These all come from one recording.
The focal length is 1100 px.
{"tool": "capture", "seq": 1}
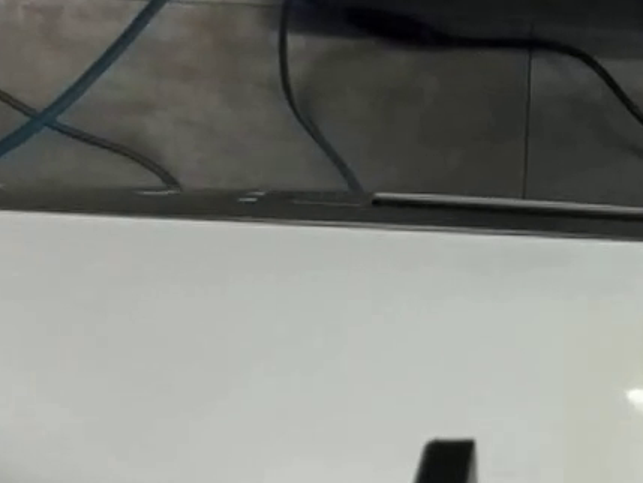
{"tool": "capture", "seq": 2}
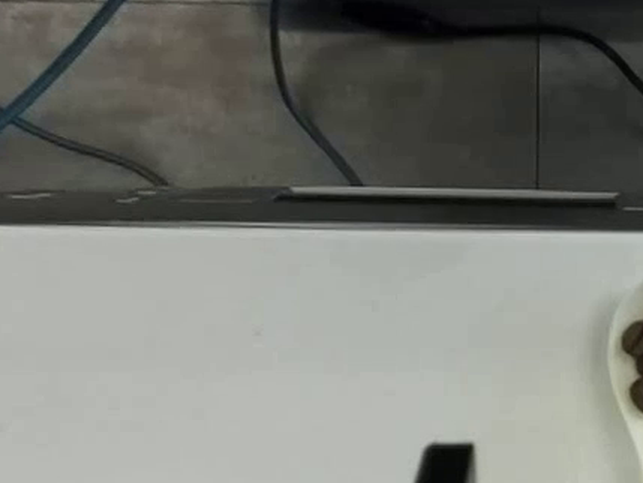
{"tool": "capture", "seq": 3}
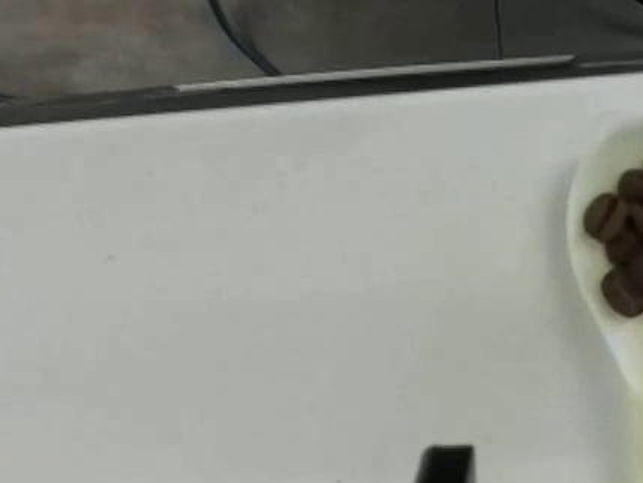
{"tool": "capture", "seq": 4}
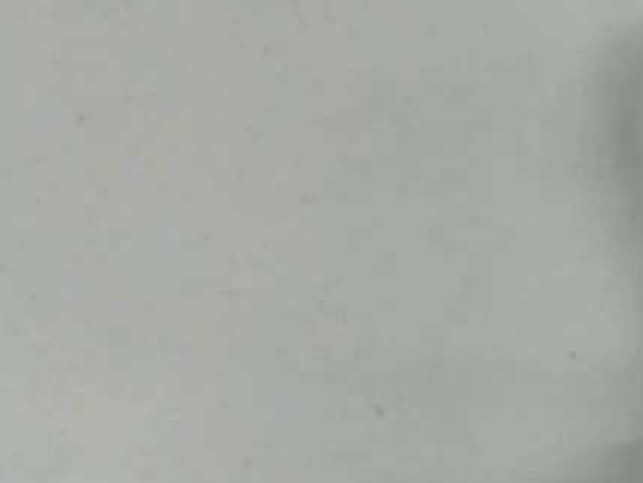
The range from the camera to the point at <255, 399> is 0.19 meters.
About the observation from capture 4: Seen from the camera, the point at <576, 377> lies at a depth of 0.18 meters.
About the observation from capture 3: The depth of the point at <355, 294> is 0.24 meters.
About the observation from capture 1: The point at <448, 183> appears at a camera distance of 1.24 meters.
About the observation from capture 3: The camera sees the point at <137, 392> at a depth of 0.25 meters.
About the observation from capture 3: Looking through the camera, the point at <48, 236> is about 0.25 meters away.
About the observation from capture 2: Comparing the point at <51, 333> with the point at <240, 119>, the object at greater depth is the point at <240, 119>.
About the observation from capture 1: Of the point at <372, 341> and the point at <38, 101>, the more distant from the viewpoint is the point at <38, 101>.
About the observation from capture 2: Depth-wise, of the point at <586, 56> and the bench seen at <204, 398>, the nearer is the bench seen at <204, 398>.
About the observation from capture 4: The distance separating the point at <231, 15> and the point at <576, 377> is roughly 0.08 meters.
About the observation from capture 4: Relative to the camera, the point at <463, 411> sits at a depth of 0.19 meters.
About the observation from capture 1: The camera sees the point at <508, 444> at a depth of 0.37 meters.
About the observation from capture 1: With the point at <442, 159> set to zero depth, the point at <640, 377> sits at -0.87 meters.
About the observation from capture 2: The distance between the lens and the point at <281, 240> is 0.31 meters.
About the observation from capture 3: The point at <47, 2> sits 1.17 meters from the camera.
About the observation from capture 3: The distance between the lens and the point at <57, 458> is 0.26 meters.
